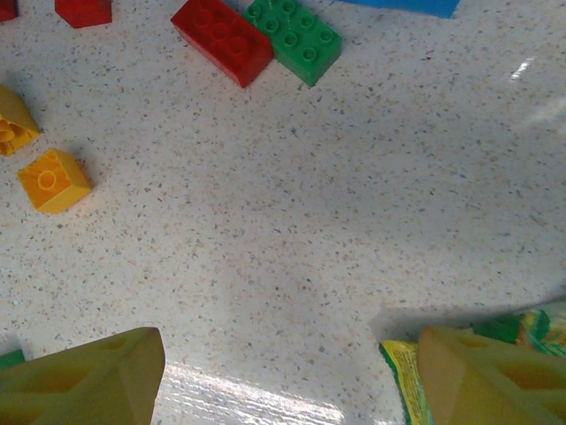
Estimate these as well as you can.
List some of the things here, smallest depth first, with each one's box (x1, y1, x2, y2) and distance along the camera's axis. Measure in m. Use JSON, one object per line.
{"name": "green yellow plastic packet", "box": [379, 302, 566, 425], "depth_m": 0.197}
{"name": "green toy block", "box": [243, 0, 341, 87], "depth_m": 0.222}
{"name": "red toy block", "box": [171, 0, 274, 88], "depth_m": 0.226}
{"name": "yellow toy block", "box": [18, 149, 91, 213], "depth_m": 0.229}
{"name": "yellow toy block", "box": [0, 85, 40, 156], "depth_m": 0.253}

